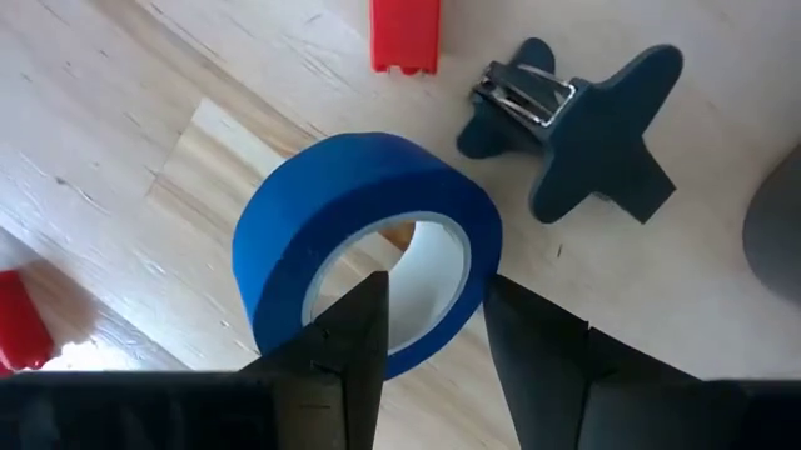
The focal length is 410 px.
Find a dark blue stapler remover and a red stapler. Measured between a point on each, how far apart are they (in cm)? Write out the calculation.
Dark blue stapler remover: at (590, 131), depth ≈ 7.6 cm
Red stapler: at (404, 35), depth ≈ 10.2 cm
Gap in the image plane ≈ 4.6 cm
Depth gap = 10.2 − 7.6 = 2.6 cm
Total distance = √(gap in the image plane² + depth gap²) = √(4.6² + 2.6²) = 5.3 cm
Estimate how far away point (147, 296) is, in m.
0.15
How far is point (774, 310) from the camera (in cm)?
12.1
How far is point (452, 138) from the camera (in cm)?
12.1
